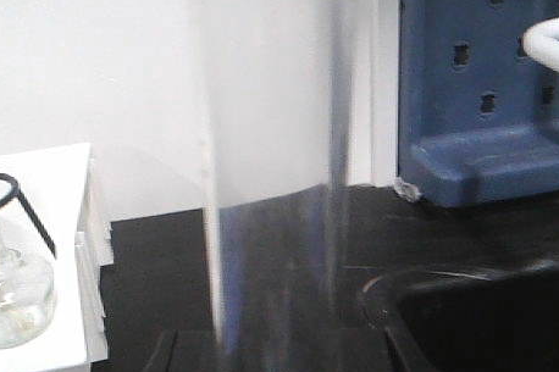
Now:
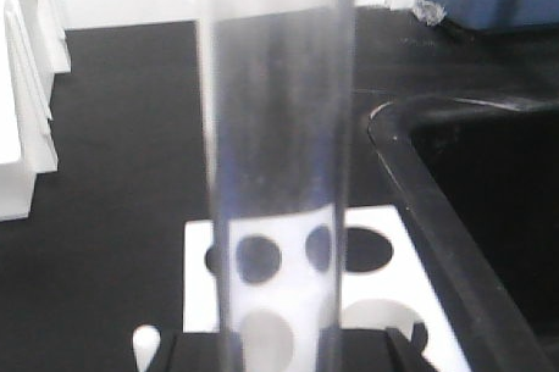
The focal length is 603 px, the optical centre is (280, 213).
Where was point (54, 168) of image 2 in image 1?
[105, 357]
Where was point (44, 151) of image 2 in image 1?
[99, 345]
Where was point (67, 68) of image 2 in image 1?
[111, 261]
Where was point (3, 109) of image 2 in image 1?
[73, 322]
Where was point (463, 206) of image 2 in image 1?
[453, 361]
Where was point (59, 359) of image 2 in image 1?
out of view
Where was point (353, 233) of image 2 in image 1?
out of view
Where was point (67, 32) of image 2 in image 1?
[108, 224]
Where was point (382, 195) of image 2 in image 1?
hidden
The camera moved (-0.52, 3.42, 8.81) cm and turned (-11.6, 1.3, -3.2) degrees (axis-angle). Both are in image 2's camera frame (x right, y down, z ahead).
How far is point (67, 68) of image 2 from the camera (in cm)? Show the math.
Same point in image 1: (111, 261)
Lens distortion: small
With the camera's turn undone = (111, 261) rotated by (11.6, -1.3, 3.2) degrees = (96, 128)
Shift in y = 128 - 68 = 60 px
Pixels from centre = 128 - 213 = -85 px
Depth = (focal length * move down - pixels from centre * move ahead) / shift = (603 * 3.42 - (-85) * 8.81) / 60 = (2062.26 - (-748.85)) / 60 = 2811.11 / 60 = 46.9 cm
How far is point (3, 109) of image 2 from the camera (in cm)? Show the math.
Same point in image 1: (73, 322)
Lens distortion: small
With the camera's turn undone = (73, 322) rotated by (11.6, -1.3, 3.2) degrees = (58, 187)
Shift in y = 187 - 109 = 78 px
Pixels from centre = 187 - 213 = -26 px
Depth = (focal length * move down - pixels from centre * move ahead) / shift = (603 * 3.42 - (-26) * 8.81) / 78 = (2062.26 - (-229.06)) / 78 = 2291.32 / 78 = 29.4 cm
